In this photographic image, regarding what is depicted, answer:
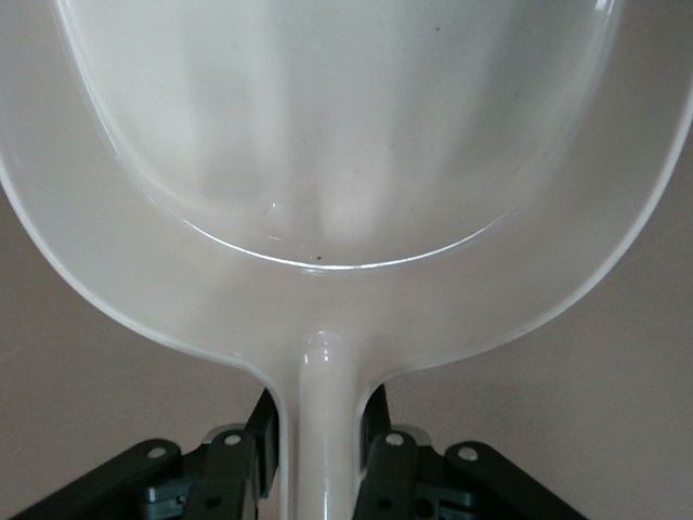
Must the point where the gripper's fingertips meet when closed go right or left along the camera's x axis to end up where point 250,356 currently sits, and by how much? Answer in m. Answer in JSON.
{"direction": "left", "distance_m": 0.023}

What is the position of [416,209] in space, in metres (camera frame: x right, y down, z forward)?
(0.027, -0.023, 0.174)

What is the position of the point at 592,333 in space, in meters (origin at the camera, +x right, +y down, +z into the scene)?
(0.117, 0.033, 0.201)

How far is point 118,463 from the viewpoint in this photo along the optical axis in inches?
4.14

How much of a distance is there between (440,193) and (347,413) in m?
0.093

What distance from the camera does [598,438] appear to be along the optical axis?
0.222 m

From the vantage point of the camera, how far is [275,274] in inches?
6.89

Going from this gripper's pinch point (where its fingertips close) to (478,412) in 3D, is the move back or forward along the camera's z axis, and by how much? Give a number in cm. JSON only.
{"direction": "forward", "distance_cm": 5.4}

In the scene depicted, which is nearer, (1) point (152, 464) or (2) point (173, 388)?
(1) point (152, 464)

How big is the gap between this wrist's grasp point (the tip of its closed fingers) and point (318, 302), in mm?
47

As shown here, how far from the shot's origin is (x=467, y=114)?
0.162 meters

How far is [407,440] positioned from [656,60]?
0.140 metres

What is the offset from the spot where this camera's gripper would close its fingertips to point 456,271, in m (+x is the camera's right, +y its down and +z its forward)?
(0.052, -0.060, 0.001)

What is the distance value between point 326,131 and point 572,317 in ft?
0.470

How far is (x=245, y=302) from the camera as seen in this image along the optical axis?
0.520 ft

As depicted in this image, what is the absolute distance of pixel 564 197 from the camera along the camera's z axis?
0.495 ft

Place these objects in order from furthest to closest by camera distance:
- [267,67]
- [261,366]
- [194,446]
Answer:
[194,446] → [267,67] → [261,366]

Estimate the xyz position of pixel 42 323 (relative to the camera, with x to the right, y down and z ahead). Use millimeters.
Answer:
(-152, 29, 206)

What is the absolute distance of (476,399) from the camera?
21.6cm

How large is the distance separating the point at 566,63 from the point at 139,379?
24.0 centimetres

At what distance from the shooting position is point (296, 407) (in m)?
0.136

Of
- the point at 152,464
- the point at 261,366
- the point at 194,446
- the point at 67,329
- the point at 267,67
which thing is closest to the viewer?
the point at 152,464

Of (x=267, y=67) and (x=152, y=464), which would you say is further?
(x=267, y=67)

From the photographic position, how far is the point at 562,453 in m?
0.226

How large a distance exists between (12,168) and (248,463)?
11.3cm

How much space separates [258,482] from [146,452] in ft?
0.107

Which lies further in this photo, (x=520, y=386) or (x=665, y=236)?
(x=520, y=386)
